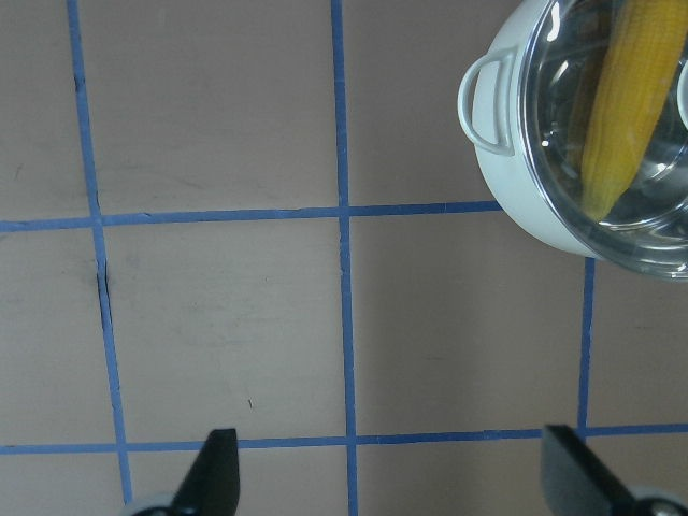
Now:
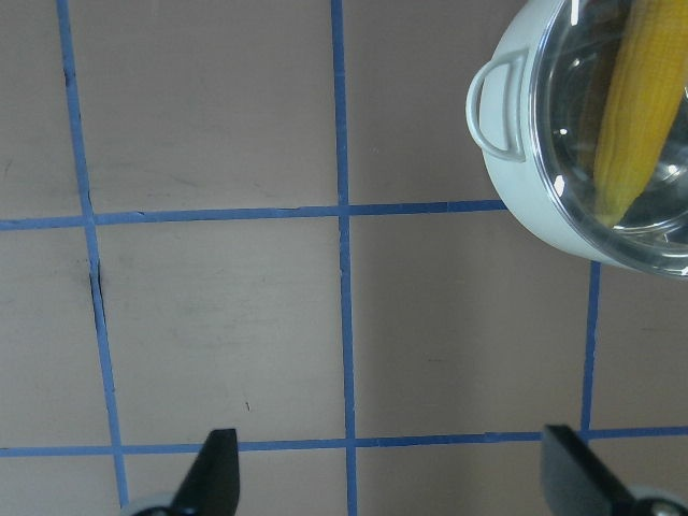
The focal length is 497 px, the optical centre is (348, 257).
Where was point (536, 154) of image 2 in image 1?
[528, 152]
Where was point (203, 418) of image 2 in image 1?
[207, 416]
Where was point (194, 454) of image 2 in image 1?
[194, 453]
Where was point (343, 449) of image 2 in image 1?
[344, 447]
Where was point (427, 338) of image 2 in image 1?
[425, 335]
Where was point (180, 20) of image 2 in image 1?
[185, 29]
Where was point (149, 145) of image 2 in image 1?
[156, 148]
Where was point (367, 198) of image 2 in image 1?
[366, 199]
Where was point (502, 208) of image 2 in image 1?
[497, 208]
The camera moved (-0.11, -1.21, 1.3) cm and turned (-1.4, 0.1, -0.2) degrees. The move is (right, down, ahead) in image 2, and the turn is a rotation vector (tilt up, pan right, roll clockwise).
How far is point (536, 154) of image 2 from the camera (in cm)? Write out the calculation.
In image 1: (528, 152)
Lens distortion: small
With the camera's turn undone = (528, 152) rotated by (1.4, -0.1, 0.2) degrees = (528, 140)
Disparity in y = 140 - 154 = -14 px
Pixels from centre = 140 - 257 = -117 px
Depth = (focal length × move down - pixels from centre × move ahead) / disparity = (497 × (-1.21) - (-117) × 1.3) / (-14) = (-601.37 - (-152.1)) / (-14) = -449.27 / (-14) = 32.1 cm
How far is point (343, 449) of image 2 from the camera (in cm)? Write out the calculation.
In image 1: (344, 447)
Lens distortion: small
With the camera's turn undone = (344, 447) rotated by (1.4, -0.1, 0.2) degrees = (343, 433)
Disparity in y = 433 - 449 = -16 px
Pixels from centre = 433 - 257 = 176 px
Depth = (focal length × move down - pixels from centre × move ahead) / disparity = (497 × (-1.21) - 176 × 1.3) / (-16) = (-601.37 - 228.8) / (-16) = -830.17 / (-16) = 51.9 cm
